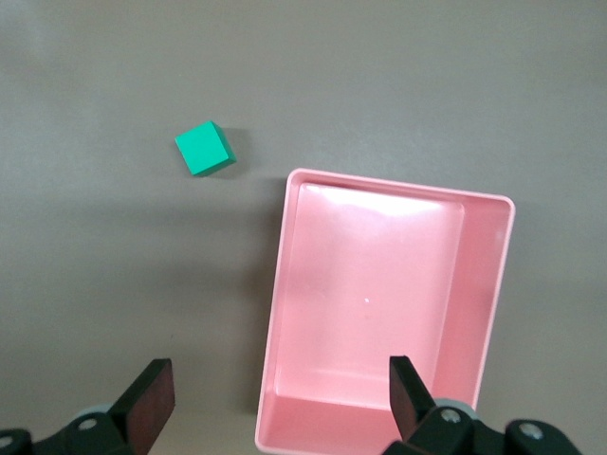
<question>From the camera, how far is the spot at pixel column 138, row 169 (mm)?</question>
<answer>479 millimeters or so.</answer>
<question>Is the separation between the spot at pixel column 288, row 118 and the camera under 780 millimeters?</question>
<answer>yes</answer>
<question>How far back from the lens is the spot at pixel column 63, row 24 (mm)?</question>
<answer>The spot at pixel column 63, row 24 sits about 460 millimeters away.</answer>
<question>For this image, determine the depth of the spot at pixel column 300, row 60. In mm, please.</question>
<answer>462 millimeters.</answer>
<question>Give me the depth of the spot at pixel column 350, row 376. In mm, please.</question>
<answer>507 millimeters from the camera.</answer>
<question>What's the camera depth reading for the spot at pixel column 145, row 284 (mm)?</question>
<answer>496 millimeters.</answer>
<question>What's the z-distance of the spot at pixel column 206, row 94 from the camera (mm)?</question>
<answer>Approximately 468 millimeters.</answer>
